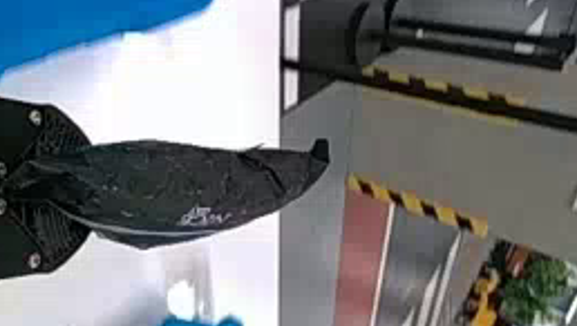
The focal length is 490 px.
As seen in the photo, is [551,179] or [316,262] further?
[316,262]

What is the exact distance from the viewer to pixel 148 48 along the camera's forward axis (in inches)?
15.08

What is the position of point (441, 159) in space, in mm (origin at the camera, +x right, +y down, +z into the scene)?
(765, -14, 2519)

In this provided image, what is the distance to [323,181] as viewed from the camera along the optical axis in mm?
2627

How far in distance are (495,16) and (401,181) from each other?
2.902m

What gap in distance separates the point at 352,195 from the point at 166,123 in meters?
2.679

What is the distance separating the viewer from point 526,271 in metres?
10.168

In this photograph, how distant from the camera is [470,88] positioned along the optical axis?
2.388 m

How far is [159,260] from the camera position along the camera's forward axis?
470 millimetres

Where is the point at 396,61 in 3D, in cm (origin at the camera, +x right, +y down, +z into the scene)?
(56.7, -53.8, 265.6)

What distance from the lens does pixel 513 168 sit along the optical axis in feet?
7.660

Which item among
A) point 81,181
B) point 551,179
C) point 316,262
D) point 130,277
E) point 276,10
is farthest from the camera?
point 316,262

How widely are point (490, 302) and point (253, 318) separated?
34.651ft

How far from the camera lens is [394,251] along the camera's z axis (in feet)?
14.073

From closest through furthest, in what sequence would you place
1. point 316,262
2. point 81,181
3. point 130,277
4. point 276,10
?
point 81,181 < point 130,277 < point 276,10 < point 316,262

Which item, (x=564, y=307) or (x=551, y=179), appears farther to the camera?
(x=564, y=307)

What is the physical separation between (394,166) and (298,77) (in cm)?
88.2

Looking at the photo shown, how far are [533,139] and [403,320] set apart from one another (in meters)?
3.843

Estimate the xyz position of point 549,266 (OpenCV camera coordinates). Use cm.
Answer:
(517.0, 209.3, 998.8)

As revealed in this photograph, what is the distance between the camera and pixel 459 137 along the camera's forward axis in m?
2.424

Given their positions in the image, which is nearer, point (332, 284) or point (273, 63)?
point (273, 63)

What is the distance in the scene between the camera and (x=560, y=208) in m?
2.287

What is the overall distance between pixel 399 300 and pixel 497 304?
20.132ft
